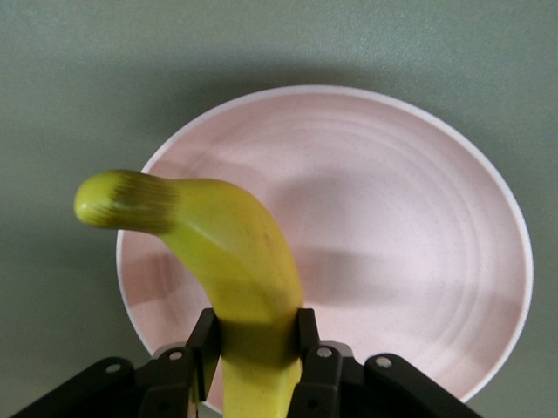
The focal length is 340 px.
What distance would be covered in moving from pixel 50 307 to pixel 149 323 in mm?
85

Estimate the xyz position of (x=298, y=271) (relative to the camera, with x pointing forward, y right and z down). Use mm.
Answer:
(179, 9, 32)

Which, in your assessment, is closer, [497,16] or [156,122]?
[497,16]

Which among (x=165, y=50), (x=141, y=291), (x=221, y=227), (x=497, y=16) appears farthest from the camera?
(x=141, y=291)

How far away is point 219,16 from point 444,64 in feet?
0.329

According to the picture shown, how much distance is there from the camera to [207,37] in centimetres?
15.3

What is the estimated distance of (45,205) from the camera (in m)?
0.196

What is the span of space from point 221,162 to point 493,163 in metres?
0.126

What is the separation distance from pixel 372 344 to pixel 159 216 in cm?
13.9

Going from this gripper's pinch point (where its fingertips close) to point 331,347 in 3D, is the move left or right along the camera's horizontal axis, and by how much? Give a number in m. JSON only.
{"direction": "right", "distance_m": 0.030}

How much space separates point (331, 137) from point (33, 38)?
154mm

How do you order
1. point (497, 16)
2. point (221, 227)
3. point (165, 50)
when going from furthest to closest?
point (165, 50) → point (497, 16) → point (221, 227)

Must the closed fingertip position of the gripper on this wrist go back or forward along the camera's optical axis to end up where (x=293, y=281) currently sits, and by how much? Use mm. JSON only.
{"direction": "back", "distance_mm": 30}

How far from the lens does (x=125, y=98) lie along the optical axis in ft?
0.550

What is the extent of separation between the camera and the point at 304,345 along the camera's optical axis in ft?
0.424

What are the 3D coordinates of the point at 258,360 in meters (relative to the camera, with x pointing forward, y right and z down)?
(0.128, -0.009, 0.058)

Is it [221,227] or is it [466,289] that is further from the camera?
[466,289]

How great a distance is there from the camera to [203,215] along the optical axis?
112mm

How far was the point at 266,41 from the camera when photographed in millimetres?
150

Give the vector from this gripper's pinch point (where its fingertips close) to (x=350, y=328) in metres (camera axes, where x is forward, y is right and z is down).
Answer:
(0.021, 0.049, 0.005)

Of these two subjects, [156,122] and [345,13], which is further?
[156,122]

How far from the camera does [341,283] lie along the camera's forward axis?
178 mm

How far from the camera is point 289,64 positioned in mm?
152

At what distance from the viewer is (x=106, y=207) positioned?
0.324 ft

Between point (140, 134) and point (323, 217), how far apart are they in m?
0.102

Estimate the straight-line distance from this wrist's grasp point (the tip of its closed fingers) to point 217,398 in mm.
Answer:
42

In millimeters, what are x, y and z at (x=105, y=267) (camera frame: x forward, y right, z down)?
(206, -108, 35)
